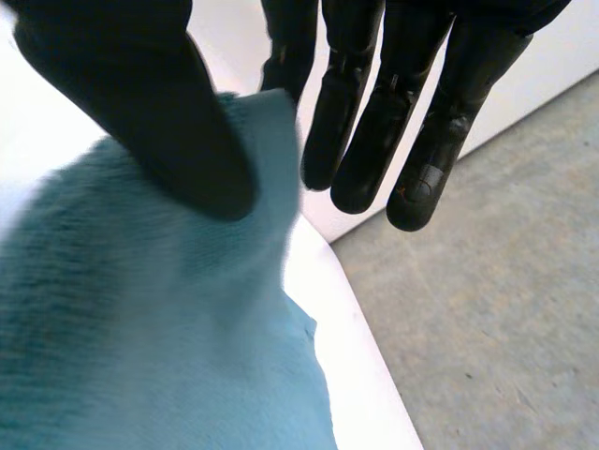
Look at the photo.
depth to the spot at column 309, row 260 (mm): 571
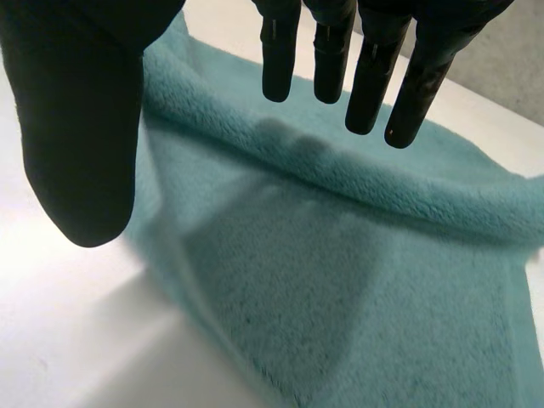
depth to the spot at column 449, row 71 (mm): 630
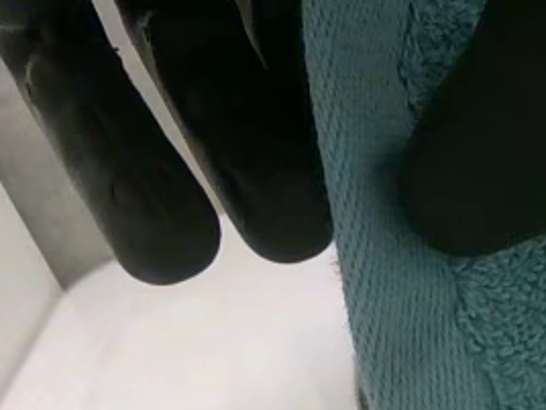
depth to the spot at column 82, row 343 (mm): 479
